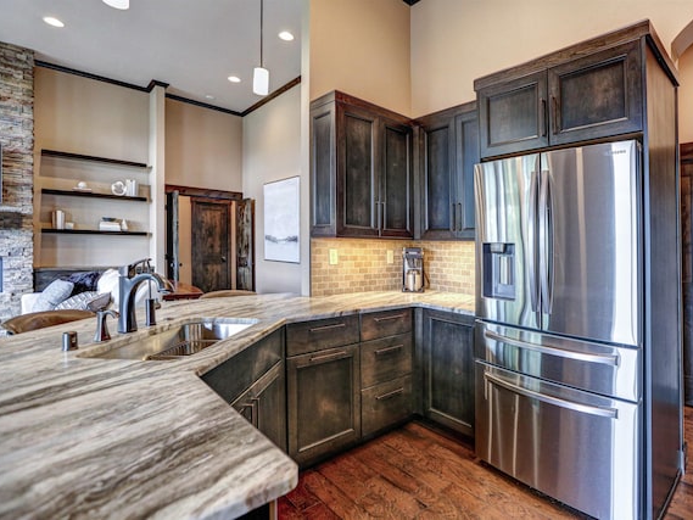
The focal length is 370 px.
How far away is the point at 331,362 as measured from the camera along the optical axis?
2.38 m

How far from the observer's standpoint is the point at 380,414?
2.63 meters

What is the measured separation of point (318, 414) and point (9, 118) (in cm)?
563

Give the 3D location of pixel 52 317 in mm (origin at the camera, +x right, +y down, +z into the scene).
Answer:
(-1979, 387, 2626)

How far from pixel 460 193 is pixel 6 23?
5.46m

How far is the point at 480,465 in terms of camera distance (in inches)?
90.6

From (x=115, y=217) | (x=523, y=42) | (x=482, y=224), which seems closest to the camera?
(x=482, y=224)

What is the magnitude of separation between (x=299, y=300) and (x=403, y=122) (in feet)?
5.83

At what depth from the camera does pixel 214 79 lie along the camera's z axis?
569cm

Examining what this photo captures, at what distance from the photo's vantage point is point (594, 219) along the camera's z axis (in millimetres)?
1769

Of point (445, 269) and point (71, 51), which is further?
point (71, 51)

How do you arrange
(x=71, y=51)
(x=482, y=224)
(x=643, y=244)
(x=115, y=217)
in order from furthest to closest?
(x=115, y=217) > (x=71, y=51) > (x=482, y=224) > (x=643, y=244)

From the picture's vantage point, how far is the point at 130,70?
5486 millimetres

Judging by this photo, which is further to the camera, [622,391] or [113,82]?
[113,82]

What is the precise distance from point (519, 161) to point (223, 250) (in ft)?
19.4

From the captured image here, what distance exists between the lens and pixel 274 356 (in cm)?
206

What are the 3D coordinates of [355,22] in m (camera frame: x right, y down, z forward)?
(0.08, -2.12, 3.33)

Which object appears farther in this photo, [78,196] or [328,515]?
[78,196]

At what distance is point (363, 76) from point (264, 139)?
136 inches

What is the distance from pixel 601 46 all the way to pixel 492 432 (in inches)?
86.1

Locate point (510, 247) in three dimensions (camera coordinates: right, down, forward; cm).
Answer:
(97, -7, 215)

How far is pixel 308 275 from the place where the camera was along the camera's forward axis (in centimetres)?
304

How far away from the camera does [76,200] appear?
5.67 metres
